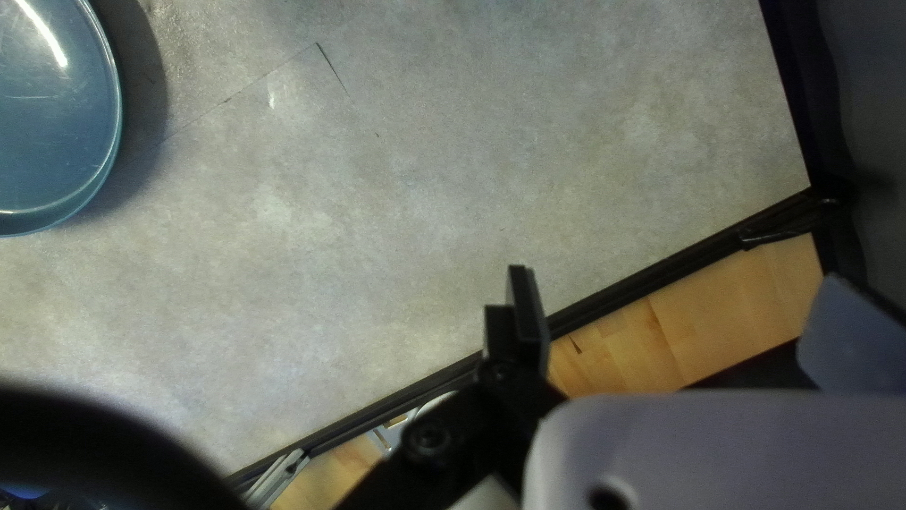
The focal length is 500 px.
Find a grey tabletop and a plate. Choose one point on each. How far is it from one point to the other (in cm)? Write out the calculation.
Grey tabletop: pixel (397, 208), depth ≈ 42.2 cm
Plate: pixel (53, 123), depth ≈ 38.5 cm
Offset across the image ≈ 26.9 cm
Depth offset = 42.2 - 38.5 = 3.7 cm
Straight-line distance = sqrt(offset across the image^2 + depth offset^2) = sqrt(26.9^2 + 3.7^2) = 27.2 cm
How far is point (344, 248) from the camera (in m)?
0.434
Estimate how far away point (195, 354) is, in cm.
46.9
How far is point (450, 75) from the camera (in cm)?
38.3
